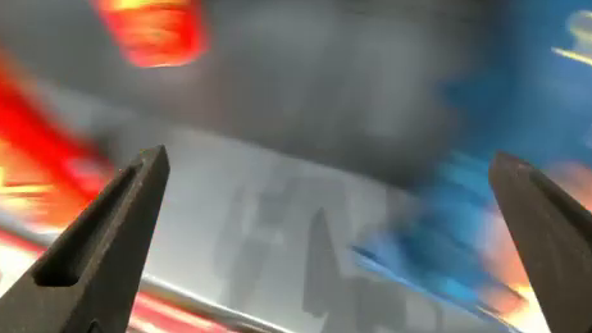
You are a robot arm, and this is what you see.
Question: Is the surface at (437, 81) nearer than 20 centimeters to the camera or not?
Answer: Nope.

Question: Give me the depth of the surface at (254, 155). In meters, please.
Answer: Approximately 0.345 meters.

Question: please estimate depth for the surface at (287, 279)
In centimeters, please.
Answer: Approximately 28.9 centimeters.

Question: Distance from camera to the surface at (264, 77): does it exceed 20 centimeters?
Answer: Yep.

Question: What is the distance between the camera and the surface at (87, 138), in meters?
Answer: Approximately 0.371 meters.

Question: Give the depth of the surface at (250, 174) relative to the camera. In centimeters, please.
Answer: Approximately 33.6 centimeters.

